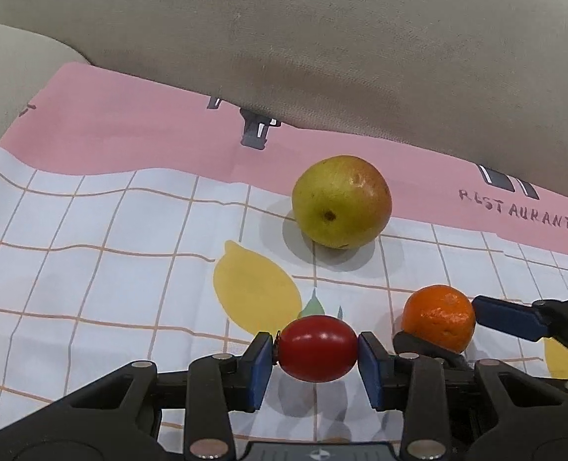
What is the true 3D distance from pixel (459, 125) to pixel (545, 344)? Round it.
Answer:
25 cm or so.
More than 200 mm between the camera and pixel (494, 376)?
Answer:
No.
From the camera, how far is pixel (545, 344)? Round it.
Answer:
The camera is 22 cm from pixel (545, 344).
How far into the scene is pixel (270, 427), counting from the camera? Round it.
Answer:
The depth is 16 cm.
